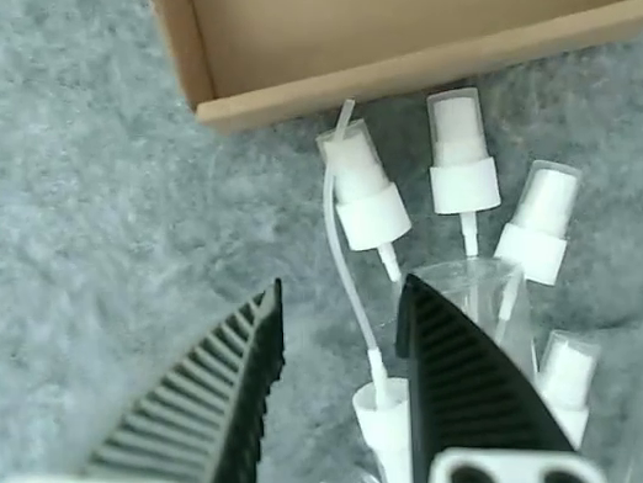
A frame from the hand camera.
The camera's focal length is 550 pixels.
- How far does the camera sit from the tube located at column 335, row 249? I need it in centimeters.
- 20.1 centimeters
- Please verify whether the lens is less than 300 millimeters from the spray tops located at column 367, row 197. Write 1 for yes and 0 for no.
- 1
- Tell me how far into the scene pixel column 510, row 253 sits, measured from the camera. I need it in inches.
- 7.5 inches
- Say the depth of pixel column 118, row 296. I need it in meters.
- 0.209 meters
